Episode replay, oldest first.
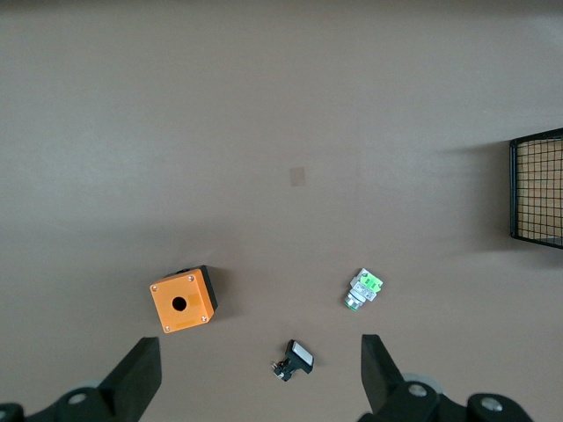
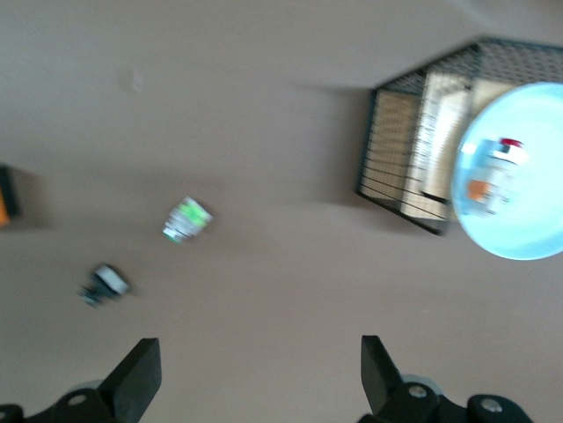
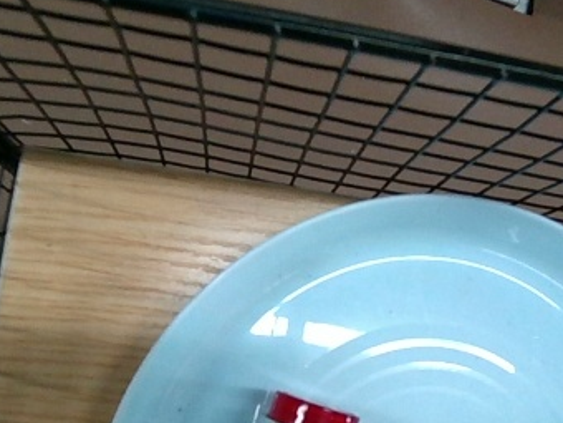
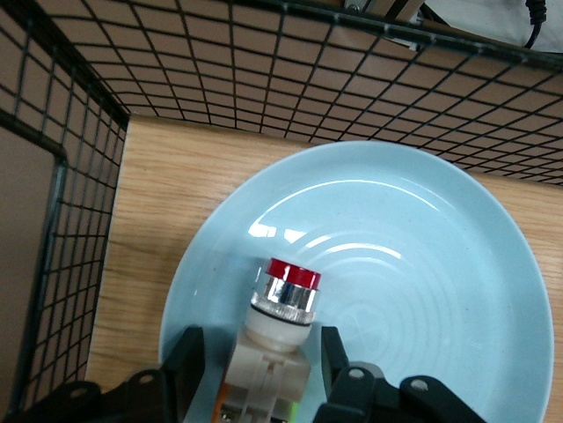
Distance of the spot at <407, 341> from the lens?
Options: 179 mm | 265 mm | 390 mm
179 mm

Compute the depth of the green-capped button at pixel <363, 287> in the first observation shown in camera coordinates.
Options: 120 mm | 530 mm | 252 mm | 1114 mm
530 mm

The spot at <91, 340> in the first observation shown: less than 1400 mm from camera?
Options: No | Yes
Yes

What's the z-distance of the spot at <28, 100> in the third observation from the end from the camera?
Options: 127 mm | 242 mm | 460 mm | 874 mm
460 mm

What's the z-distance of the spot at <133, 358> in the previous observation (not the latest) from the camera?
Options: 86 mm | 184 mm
184 mm

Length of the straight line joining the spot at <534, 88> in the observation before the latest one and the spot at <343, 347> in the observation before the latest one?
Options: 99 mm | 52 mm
99 mm

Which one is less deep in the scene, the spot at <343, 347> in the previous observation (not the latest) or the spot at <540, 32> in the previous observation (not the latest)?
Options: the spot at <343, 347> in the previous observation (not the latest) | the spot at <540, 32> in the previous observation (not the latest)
the spot at <343, 347> in the previous observation (not the latest)

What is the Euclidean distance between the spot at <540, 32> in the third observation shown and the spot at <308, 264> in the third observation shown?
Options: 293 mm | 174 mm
293 mm

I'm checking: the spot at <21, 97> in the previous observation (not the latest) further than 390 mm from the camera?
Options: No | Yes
No

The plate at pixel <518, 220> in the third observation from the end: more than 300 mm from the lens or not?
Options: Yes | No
Yes

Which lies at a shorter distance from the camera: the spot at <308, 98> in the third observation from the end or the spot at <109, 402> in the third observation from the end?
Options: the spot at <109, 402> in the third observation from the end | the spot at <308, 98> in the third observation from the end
the spot at <109, 402> in the third observation from the end

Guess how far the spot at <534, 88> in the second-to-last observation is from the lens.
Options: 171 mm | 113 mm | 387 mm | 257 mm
113 mm

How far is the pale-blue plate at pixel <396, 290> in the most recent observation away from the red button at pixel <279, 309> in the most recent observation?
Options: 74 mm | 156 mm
74 mm

